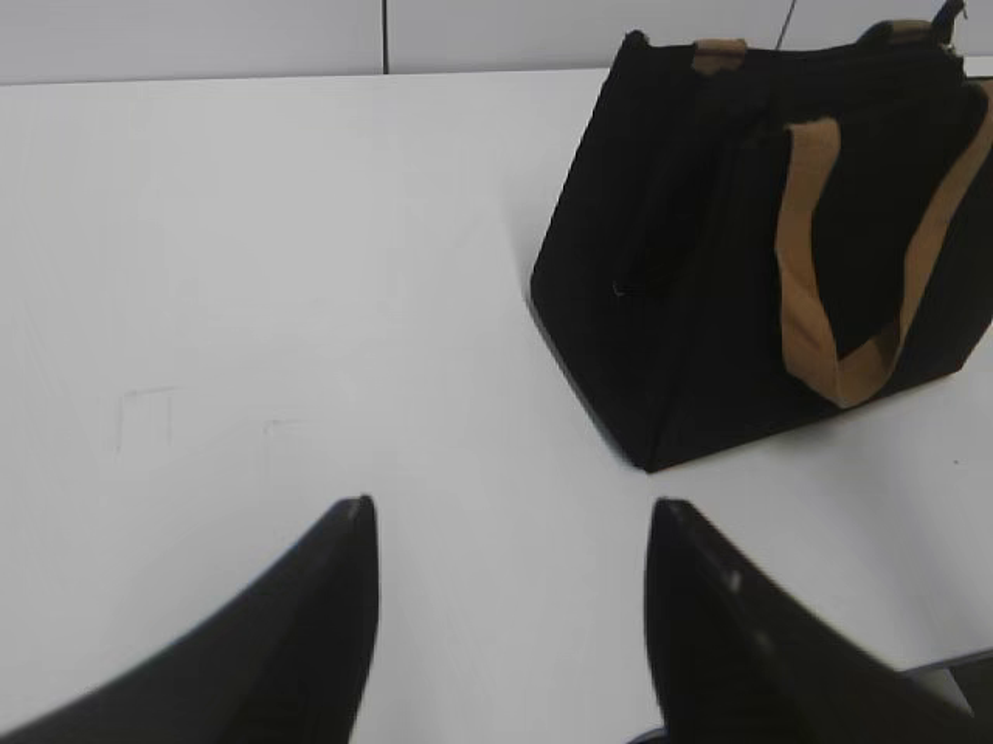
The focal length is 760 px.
> what depth is the black bag @ (x=683, y=295) at
Give it in centimetres. Tell me briefly.
Seen from the camera, the black bag @ (x=683, y=295) lies at a depth of 33.7cm.
> does the tool need to go right to center on the black bag @ (x=683, y=295)
True or false?
True
